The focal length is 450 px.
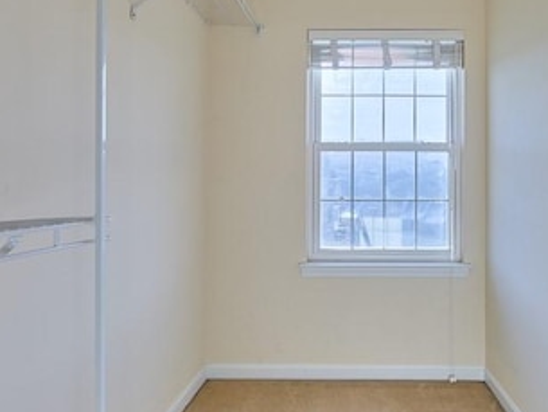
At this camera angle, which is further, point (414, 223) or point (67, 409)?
point (414, 223)

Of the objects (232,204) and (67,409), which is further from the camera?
(232,204)

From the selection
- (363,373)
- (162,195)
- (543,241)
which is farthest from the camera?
(363,373)

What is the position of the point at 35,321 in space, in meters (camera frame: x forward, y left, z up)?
(1.44, 0.65, -0.33)

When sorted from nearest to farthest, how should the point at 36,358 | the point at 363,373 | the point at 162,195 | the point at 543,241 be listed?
the point at 36,358, the point at 543,241, the point at 162,195, the point at 363,373

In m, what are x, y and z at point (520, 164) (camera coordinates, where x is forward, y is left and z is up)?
(2.07, -1.24, 0.21)

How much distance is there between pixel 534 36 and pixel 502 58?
0.47 metres

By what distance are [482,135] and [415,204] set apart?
597 mm

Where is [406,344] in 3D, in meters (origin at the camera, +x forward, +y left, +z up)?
(2.75, -0.86, -0.88)

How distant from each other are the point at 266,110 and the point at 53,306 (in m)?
1.78

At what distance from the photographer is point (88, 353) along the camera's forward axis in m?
1.68

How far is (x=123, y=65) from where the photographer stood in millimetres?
1932

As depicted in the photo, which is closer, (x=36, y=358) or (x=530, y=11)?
(x=36, y=358)

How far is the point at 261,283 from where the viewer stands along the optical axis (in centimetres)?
294

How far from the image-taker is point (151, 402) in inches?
86.5

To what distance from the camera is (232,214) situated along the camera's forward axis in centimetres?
297

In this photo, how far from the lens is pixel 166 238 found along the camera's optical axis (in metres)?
2.39

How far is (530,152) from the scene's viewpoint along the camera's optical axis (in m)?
1.93

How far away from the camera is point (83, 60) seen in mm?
1638

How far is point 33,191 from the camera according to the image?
55.6 inches

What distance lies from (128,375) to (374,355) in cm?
148

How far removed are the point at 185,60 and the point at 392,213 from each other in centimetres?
151

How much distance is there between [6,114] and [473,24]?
8.31ft
